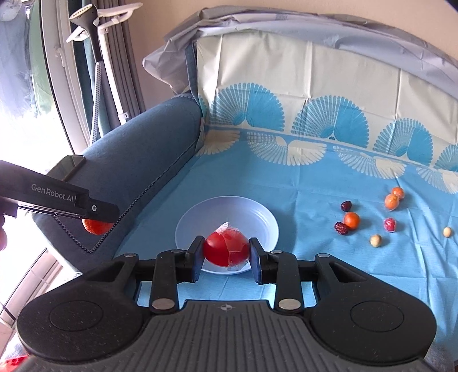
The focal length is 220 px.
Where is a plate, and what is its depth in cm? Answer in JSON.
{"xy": [248, 216], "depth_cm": 42.8}
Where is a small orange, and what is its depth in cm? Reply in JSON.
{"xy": [350, 219], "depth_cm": 37.5}
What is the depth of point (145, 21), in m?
0.722
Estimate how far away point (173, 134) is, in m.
0.575
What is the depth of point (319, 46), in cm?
49.6
